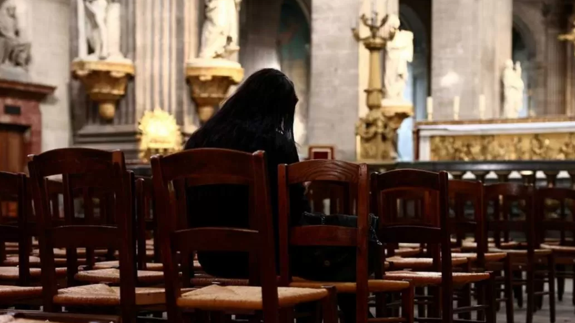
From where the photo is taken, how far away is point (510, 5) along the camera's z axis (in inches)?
857

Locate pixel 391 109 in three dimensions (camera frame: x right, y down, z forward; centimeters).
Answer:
(167, -84, 1761)

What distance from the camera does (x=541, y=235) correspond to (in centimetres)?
813

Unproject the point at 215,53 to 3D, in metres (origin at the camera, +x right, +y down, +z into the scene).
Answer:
(-0.92, -1.39, 14.05)

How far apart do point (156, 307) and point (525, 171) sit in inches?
401

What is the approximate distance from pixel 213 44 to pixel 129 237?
1049 centimetres

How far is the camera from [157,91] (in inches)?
552

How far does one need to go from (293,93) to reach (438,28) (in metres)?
16.6

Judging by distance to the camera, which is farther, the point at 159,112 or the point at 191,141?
the point at 159,112

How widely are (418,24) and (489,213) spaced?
20.6 m

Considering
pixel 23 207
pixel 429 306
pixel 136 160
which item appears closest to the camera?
pixel 23 207

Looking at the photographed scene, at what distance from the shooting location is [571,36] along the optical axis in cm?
2096

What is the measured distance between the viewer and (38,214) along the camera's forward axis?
3.94m

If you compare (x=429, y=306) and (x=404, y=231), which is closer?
(x=404, y=231)

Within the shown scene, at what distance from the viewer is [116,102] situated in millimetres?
14271

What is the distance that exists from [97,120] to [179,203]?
1076cm

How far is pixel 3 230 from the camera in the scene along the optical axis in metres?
4.59

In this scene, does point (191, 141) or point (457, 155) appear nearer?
point (191, 141)

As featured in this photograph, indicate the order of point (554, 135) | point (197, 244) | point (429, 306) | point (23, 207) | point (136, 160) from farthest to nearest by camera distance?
point (554, 135)
point (136, 160)
point (429, 306)
point (23, 207)
point (197, 244)

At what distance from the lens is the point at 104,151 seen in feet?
12.4

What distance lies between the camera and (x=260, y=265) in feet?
11.7

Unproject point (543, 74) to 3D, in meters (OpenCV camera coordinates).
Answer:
(7.75, -2.65, 33.03)

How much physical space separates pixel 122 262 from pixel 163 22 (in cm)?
1053
